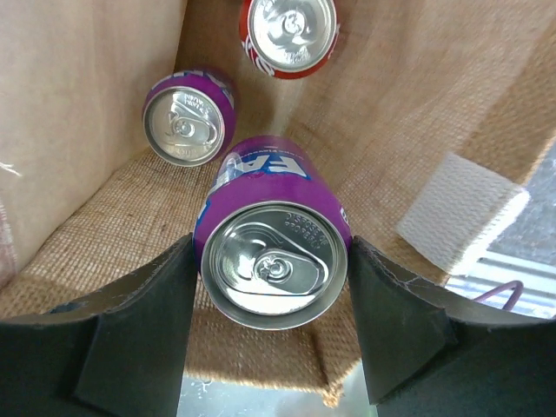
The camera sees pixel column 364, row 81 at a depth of 0.238 meters.
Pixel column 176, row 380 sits 0.111 meters from the camera.
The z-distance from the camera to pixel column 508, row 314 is 0.071 meters.
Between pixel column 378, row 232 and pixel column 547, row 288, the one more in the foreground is pixel column 378, row 232.
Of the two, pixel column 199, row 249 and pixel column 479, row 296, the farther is pixel column 479, row 296.
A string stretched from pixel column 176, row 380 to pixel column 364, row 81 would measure 0.216 meters.
